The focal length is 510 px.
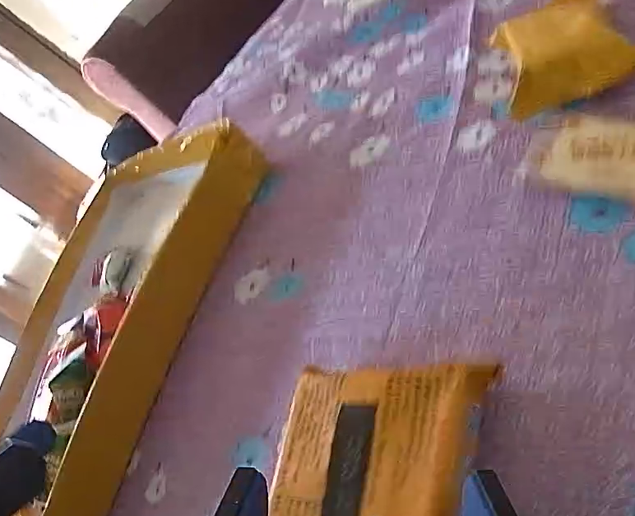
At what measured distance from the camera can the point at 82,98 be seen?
9.987 ft

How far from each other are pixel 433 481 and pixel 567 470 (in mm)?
38

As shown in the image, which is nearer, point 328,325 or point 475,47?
point 328,325

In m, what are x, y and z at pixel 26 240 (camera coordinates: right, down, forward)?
(-1.817, -0.182, 2.808)

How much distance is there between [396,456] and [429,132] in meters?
0.17

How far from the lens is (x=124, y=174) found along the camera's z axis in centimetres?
46.9

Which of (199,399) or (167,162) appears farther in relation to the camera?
(167,162)

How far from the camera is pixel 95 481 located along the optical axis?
246 mm

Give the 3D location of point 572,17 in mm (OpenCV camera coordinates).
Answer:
(105, -110, 183)

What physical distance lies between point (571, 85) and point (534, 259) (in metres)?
0.08

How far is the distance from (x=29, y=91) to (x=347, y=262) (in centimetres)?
336.4

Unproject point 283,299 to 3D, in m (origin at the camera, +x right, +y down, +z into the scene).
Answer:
(-0.017, 0.020, 0.248)

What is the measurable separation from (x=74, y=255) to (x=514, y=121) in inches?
16.02

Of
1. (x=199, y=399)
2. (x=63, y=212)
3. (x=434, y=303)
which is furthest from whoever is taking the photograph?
(x=63, y=212)

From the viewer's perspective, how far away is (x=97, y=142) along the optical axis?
3.14 metres

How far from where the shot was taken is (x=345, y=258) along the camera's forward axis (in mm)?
235

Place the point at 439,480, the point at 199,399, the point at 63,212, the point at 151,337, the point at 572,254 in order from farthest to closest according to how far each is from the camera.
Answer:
the point at 63,212
the point at 151,337
the point at 199,399
the point at 572,254
the point at 439,480

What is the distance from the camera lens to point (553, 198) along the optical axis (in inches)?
6.88

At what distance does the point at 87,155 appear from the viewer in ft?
10.17

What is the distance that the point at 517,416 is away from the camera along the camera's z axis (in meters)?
0.14

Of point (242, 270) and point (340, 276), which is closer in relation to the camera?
point (340, 276)

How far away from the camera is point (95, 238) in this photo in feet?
1.54

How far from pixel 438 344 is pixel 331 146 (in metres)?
0.17
